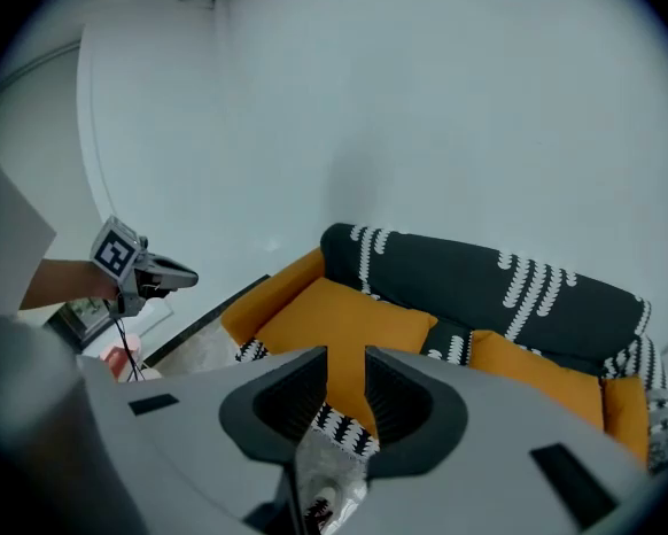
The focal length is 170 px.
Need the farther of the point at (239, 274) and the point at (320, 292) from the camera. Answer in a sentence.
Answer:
My answer is the point at (239, 274).
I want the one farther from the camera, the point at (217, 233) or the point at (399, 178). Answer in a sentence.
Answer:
The point at (217, 233) lies farther out.
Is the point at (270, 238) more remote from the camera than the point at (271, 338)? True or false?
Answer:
True.
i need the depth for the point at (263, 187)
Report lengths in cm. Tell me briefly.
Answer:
Looks like 109.5 centimeters.
